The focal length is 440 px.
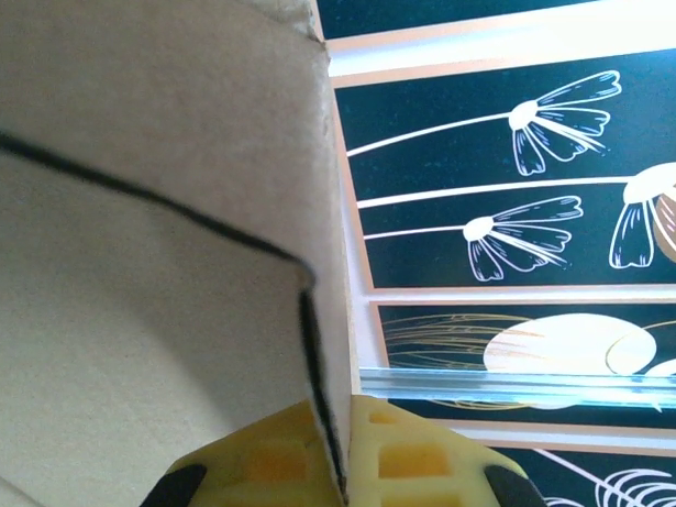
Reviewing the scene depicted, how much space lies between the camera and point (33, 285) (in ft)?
0.37

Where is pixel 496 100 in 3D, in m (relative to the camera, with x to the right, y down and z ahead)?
(0.139, -0.134, 0.384)

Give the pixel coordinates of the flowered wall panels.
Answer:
(509,257)

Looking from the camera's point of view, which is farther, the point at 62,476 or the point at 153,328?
the point at 62,476

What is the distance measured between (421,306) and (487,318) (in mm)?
100

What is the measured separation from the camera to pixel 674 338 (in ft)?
2.07

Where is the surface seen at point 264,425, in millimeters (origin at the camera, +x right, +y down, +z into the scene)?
(-13, 30, 76)

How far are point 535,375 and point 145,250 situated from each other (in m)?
0.79

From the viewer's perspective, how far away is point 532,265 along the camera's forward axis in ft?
1.79

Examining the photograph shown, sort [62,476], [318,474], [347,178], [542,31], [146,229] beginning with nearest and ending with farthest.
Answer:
1. [318,474]
2. [146,229]
3. [62,476]
4. [542,31]
5. [347,178]

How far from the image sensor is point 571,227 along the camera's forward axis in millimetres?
489

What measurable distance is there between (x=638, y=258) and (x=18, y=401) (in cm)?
59.7

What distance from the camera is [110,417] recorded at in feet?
0.42

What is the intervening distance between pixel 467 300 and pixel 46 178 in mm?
582

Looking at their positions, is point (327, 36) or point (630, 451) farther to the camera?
point (630, 451)

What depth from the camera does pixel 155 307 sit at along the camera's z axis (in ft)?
0.38

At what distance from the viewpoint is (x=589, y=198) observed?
45.5 centimetres

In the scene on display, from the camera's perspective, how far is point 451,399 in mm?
784
